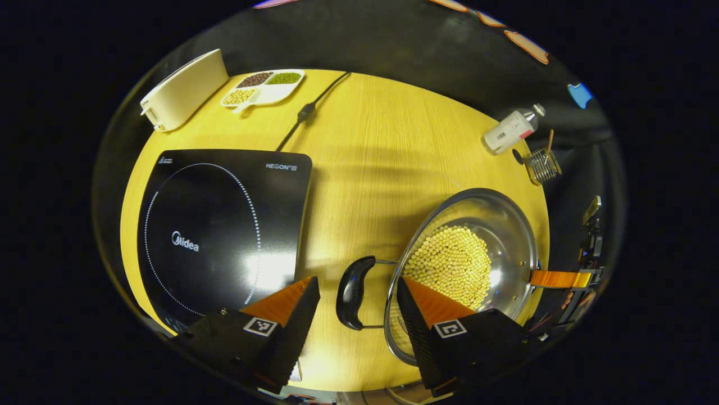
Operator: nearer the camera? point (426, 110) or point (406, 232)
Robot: point (406, 232)
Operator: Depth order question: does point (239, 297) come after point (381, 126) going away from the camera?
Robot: no
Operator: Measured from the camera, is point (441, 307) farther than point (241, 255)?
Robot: no
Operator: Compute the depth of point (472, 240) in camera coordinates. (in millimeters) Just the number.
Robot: 219
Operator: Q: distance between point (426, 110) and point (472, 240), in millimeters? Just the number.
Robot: 283
